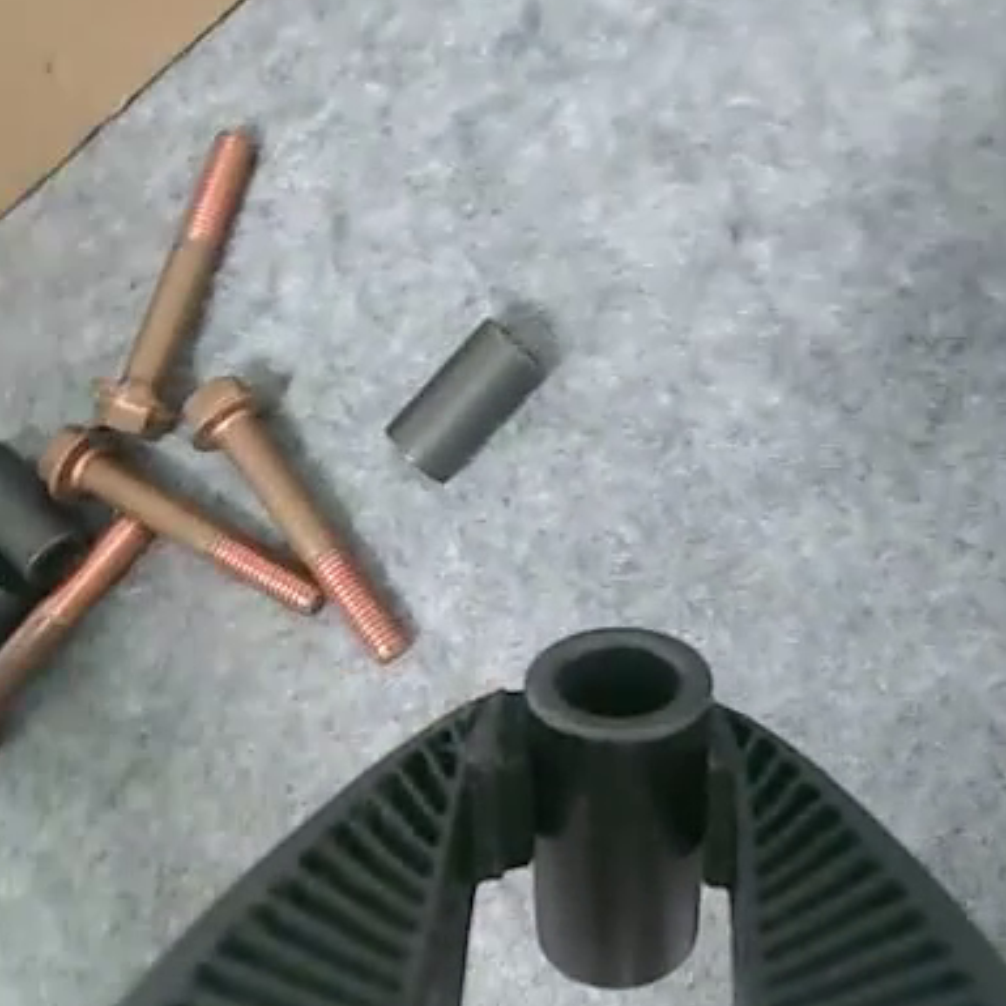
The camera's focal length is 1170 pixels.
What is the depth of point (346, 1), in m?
0.283
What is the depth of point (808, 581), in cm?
25.0
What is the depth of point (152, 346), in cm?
27.5
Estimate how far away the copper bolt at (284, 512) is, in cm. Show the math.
Actual size ≈ 7.4 cm
Opposite edges: (203, 388), (383, 661)
Size in pixels = √((383 - 203)² + (661 - 388)²) = 327 px
Distance from the camera = focal length × actual size / size in pixels = 1170 × 7.4 / 327 = 26.5 cm
